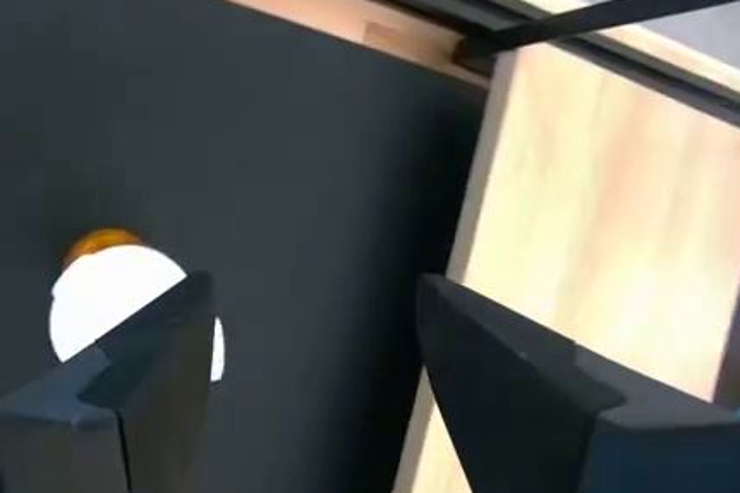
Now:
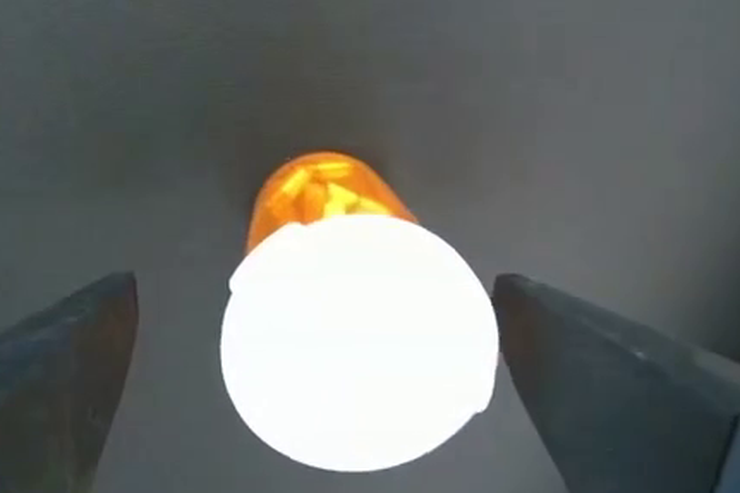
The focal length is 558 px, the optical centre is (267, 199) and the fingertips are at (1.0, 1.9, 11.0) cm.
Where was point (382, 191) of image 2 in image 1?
[137, 240]
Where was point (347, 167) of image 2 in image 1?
[120, 231]
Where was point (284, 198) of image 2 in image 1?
[82, 247]
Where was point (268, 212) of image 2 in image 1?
[73, 256]
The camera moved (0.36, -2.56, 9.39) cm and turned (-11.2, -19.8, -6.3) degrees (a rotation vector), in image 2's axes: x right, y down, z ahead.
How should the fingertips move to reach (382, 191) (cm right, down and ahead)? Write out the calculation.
Same point in image 1: (137, 240)
Lens distortion: small
With the camera's turn undone = (137, 240) rotated by (11.2, 19.8, 6.3) degrees = (335, 126)
Shift in y = 126 - 191 = -65 px
Pixels from centre = 126 - 199 = -73 px
Depth = (focal length * move down - pixels from centre * move ahead) / shift = (558 * (-2.56) - (-73) * 9.39) / (-65) = (-1428.48 - (-685.47)) / (-65) = -743.01 / (-65) = 11.4 cm
Right of the camera = (x - centre x) * depth / focal length = (382 - 267) * 11.4 / 558 = 2.3 cm
Down from the camera = (y - centre y) * depth / focal length = (191 - 199) * 11.4 / 558 = -0.2 cm
From the fingertips = (right, down, depth) - fingertips = (2.3, -0.2, 11.4) - (1.0, 1.9, 11.0) = (1.3, -2.1, 0.4) cm
If I closed now, would that point be between the fingertips? maybe
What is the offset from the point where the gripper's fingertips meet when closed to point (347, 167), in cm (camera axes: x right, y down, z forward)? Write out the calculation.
Same point in image 1: (120, 231)
Lens distortion: small
With the camera's turn undone = (120, 231) rotated by (11.2, 19.8, 6.3) degrees = (319, 116)
Shift in y = 116 - 167 = -51 px
Pixels from centre = 116 - 199 = -83 px
Depth = (focal length * move down - pixels from centre * move ahead) / shift = (558 * (-2.56) - (-83) * 9.39) / (-51) = (-1428.48 - (-779.37)) / (-51) = -649.11 / (-51) = 12.7 cm
Right of the camera = (x - centre x) * depth / focal length = (347 - 267) * 12.7 / 558 = 1.8 cm
Down from the camera = (y - centre y) * depth / focal length = (167 - 199) * 12.7 / 558 = -0.7 cm
From the fingertips = (right, down, depth) - fingertips = (1.8, -0.7, 12.7) - (1.0, 1.9, 11.0) = (0.8, -2.6, 1.7) cm
If I closed now, would that point be between the fingertips? no
